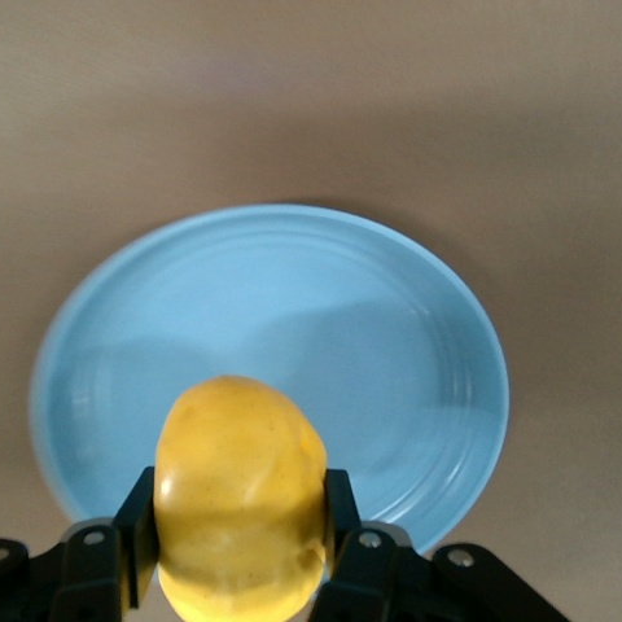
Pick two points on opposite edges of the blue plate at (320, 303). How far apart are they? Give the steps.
Real size ≈ 19.0 cm
Edges: (41, 349), (507, 391)
Size in pixels = √((507 - 41)² + (391 - 349)²) = 468 px
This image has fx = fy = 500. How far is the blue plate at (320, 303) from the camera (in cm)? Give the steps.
Depth = focal length · real size / size in pixels = 500 · 19.0 / 468 = 20.3 cm
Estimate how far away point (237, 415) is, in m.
0.135
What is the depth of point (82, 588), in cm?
9.3
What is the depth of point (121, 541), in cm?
11.7
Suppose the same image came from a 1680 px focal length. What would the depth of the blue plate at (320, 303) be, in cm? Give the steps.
Depth = focal length · real size / size in pixels = 1680 · 19.0 / 468 = 68.2 cm
